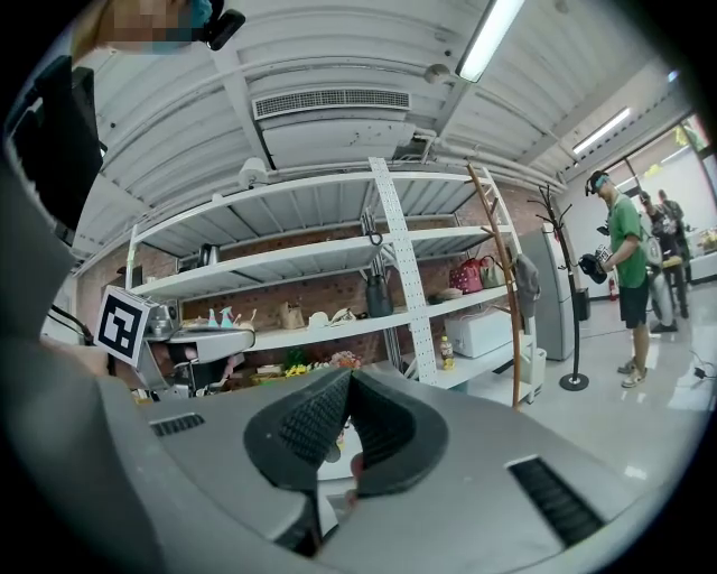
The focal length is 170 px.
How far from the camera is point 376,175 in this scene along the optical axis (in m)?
0.898

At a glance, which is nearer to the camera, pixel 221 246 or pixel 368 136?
pixel 368 136

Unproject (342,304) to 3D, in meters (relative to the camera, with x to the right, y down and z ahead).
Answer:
(-0.117, 0.147, 1.442)

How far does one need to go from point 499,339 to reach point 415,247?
886 mm

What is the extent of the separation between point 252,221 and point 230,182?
78.0cm

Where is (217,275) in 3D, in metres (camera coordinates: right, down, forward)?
(-0.773, -0.067, 0.797)

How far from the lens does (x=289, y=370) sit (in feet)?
3.303

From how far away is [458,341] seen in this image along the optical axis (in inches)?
41.14

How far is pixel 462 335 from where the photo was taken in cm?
100.5

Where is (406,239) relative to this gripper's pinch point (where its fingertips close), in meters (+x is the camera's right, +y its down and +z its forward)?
(0.274, -0.307, 0.755)

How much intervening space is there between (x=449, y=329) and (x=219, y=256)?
1.705 meters

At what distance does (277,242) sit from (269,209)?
0.444m

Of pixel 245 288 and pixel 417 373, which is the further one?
pixel 245 288

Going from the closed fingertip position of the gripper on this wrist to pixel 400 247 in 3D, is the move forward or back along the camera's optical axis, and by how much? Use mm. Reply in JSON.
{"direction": "forward", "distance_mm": 745}

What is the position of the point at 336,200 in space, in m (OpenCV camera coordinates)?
(-0.135, -0.614, 1.113)

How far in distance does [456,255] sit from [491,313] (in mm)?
801

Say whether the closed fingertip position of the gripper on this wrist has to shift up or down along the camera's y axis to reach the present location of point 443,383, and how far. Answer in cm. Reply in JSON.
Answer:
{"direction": "down", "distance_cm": 47.3}

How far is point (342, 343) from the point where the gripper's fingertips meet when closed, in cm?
136.7

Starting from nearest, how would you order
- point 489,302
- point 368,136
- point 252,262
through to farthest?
point 252,262, point 368,136, point 489,302

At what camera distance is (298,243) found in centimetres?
145.0

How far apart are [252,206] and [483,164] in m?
2.591

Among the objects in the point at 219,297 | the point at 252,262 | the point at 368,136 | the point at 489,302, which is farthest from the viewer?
the point at 489,302

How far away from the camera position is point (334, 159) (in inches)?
56.81

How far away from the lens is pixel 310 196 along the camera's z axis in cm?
101.1

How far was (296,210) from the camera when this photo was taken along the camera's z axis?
110.9cm

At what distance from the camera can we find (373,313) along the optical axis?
2.824 feet

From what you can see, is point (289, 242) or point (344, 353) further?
point (289, 242)
